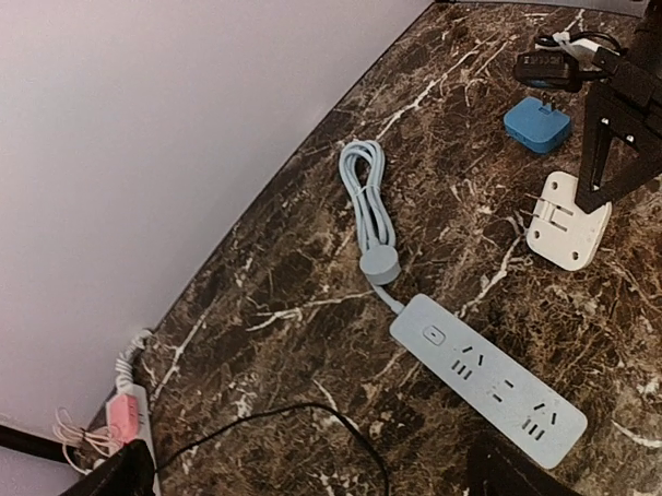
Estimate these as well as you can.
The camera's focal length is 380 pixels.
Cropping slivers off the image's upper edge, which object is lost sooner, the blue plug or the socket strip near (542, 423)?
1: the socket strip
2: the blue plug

2

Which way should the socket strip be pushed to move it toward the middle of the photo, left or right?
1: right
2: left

2

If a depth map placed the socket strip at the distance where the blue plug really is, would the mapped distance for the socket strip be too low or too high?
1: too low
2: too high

2

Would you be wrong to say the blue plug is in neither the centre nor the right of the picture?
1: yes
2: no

1

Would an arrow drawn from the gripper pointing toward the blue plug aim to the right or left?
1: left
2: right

2

